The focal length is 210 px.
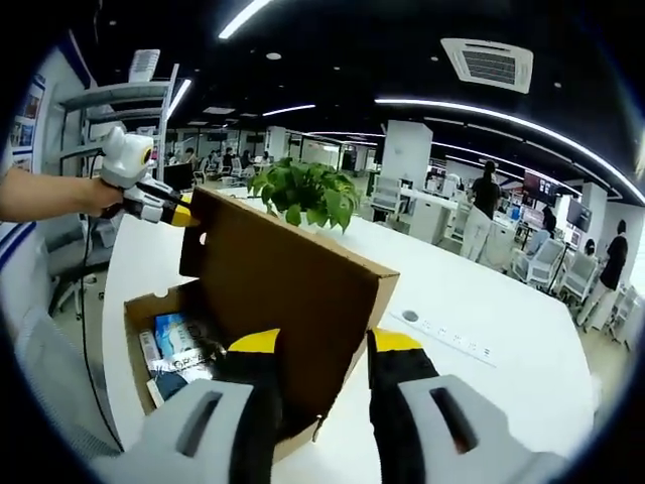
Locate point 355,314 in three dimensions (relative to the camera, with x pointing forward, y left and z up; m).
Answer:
(0.122, -0.019, -0.046)

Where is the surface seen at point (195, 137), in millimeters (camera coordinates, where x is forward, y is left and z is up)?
(5122, 3939, 3097)

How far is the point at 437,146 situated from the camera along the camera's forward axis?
204.61 inches

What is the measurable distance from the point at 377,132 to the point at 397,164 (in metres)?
1.12

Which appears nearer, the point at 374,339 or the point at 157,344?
the point at 374,339

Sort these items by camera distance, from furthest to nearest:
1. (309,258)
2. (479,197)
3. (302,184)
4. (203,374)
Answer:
(479,197)
(302,184)
(203,374)
(309,258)

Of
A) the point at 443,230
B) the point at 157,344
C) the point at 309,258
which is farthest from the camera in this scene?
the point at 443,230

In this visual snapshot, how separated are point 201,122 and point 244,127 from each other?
144.8cm

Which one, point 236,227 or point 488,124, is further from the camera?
point 488,124

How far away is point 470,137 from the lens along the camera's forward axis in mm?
4326

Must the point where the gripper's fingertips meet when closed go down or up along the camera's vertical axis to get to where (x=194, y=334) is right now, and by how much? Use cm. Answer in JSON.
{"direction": "down", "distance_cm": 9.6}

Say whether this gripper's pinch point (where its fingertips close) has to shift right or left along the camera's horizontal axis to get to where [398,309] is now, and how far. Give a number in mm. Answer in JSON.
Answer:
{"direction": "right", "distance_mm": 166}

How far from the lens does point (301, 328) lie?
0.15 metres

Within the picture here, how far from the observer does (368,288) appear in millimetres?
118

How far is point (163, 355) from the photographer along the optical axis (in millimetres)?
206

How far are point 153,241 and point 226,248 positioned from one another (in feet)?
2.03

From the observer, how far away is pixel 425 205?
110.75 inches

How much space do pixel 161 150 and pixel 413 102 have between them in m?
4.11

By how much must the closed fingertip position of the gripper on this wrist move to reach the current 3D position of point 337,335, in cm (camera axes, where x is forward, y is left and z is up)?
(0.4, 0.2, -0.9)

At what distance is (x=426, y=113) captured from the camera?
399.9cm

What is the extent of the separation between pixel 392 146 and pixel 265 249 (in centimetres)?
591.9

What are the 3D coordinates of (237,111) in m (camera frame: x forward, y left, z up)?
(5.137, 2.560, 3.785)

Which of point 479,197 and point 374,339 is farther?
point 479,197

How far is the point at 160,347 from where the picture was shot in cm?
21.9

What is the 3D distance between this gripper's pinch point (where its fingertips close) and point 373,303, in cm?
2.8

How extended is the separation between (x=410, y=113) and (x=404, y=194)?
2.86m

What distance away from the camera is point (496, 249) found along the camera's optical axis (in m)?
2.04
